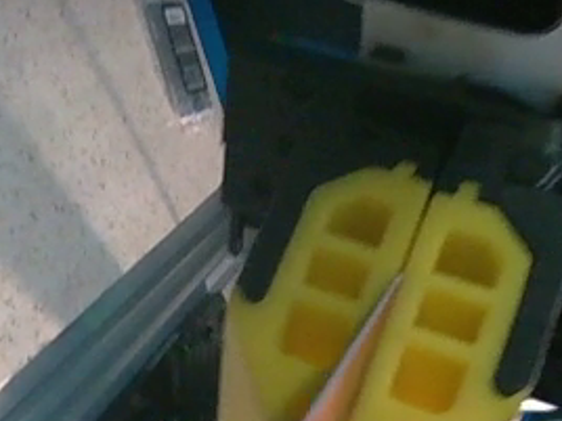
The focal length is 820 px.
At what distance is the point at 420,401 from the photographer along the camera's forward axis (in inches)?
5.20

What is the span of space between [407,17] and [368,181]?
45 millimetres

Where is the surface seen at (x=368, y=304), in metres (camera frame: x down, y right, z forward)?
(0.016, 0.014, 0.136)

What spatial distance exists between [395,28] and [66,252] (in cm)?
29.0

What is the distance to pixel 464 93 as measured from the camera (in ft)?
0.546

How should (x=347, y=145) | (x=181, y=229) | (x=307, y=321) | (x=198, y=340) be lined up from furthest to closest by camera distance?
(x=181, y=229), (x=198, y=340), (x=347, y=145), (x=307, y=321)

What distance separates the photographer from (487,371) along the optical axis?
0.425ft

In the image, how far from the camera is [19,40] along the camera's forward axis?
0.434 meters

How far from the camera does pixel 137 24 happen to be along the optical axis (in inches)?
22.60

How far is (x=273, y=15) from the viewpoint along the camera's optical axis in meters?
0.741

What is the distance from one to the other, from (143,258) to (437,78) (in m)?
0.358

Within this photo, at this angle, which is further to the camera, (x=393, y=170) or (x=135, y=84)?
(x=135, y=84)

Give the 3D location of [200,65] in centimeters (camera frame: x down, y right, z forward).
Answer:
(-11.1, -6.3, 64.1)

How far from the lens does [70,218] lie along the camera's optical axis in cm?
43.9

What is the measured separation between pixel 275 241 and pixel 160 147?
0.429 metres

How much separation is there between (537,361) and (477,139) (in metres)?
0.045

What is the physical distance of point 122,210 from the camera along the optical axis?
0.495 meters

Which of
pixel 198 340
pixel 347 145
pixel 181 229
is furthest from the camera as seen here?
pixel 181 229

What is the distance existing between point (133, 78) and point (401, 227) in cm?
43.1

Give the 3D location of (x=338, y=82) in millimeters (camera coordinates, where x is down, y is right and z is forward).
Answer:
(-25, 11, 166)

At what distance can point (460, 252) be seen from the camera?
144mm

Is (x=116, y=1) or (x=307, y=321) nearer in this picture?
(x=307, y=321)
